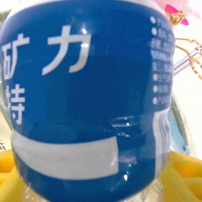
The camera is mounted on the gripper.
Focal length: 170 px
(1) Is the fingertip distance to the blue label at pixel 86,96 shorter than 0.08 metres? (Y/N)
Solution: Y.
